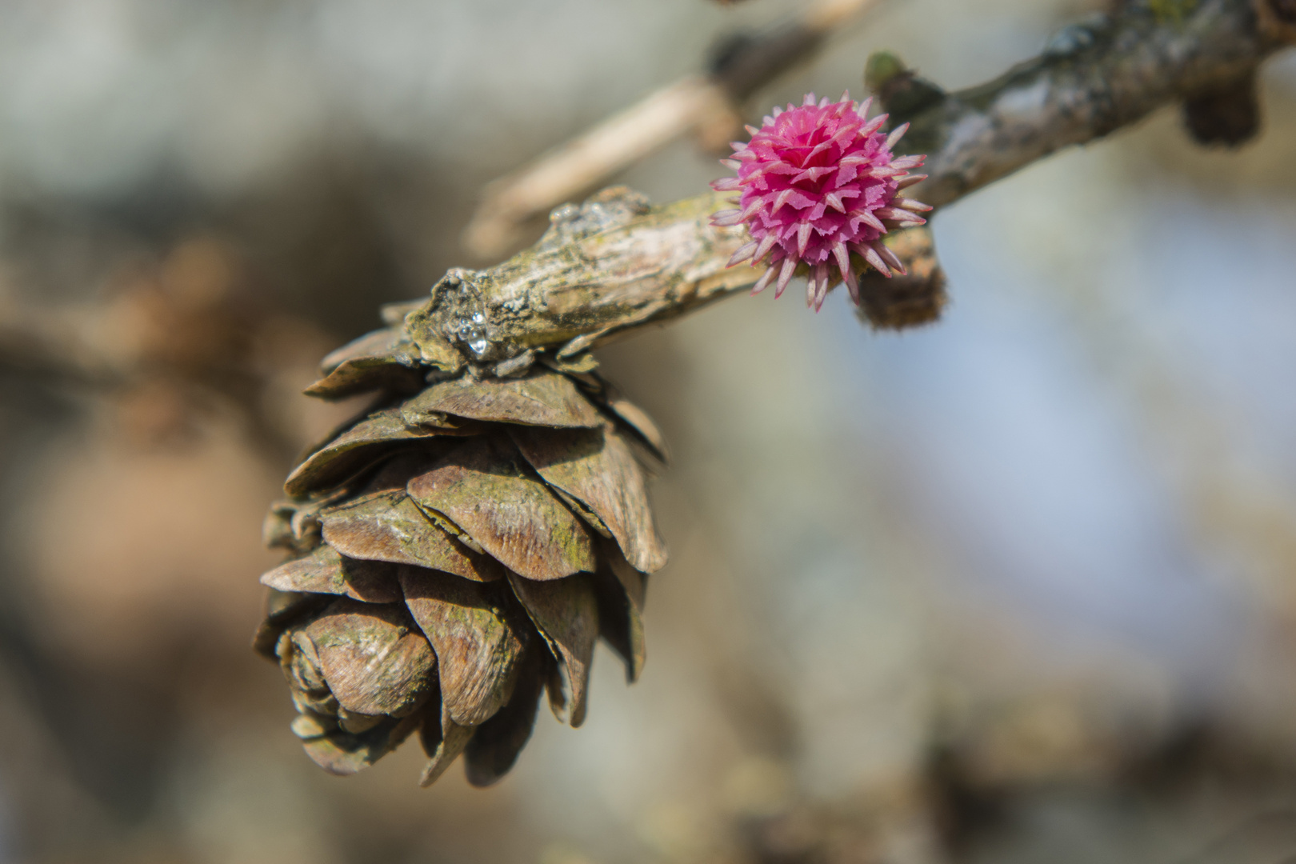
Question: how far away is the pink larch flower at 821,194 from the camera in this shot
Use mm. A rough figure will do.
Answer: 48

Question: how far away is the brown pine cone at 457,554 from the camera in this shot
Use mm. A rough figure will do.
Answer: 54

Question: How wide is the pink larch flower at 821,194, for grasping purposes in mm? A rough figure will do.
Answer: 12

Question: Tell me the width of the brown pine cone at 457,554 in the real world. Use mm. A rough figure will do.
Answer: 25

